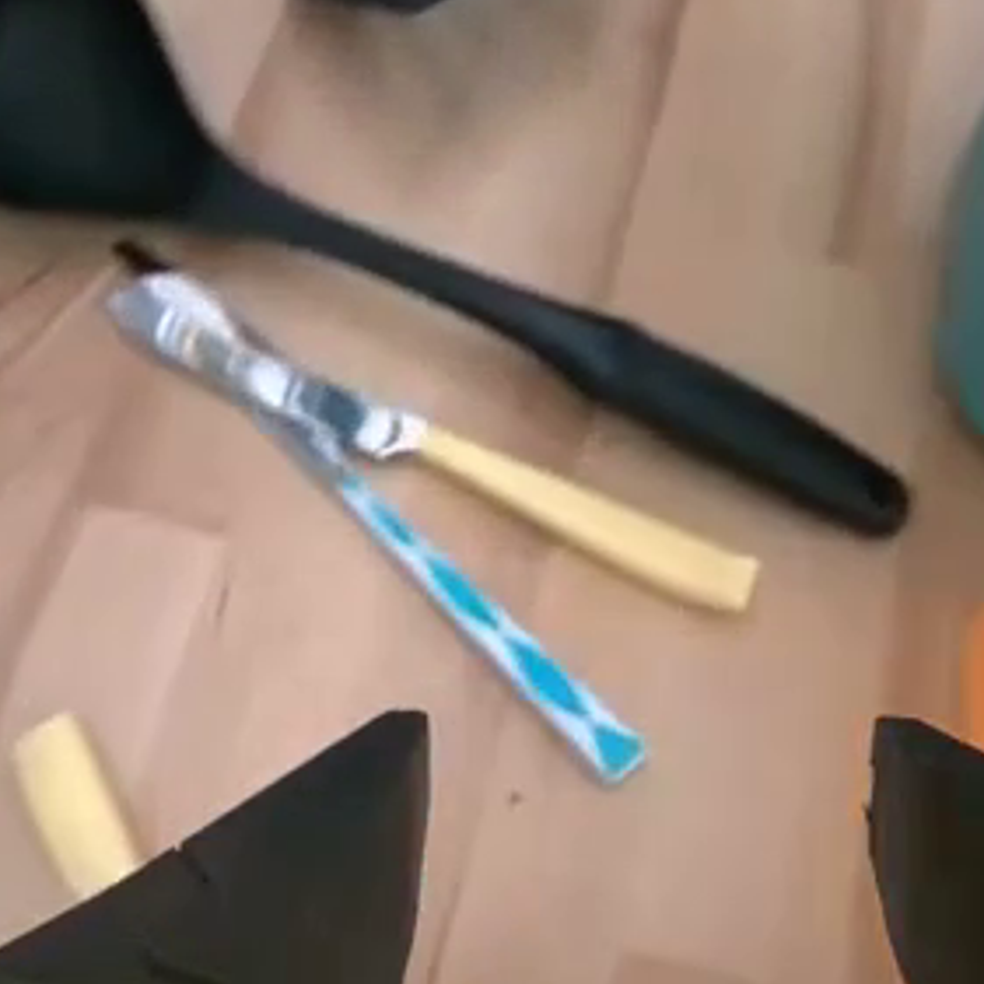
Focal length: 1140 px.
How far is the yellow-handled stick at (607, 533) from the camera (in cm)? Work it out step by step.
Physical size ≈ 10.9 cm
Opposite edges: (420, 452), (751, 595)
Size in the image = sqrt((751 - 420)^2 + (595 - 452)^2) = 361 px
Distance from the camera = focal length * physical size / size in the image = 1140 * 10.9 / 361 = 34.4 cm
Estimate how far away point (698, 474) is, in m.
0.364
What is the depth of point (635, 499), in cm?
35.8
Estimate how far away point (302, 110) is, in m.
0.388
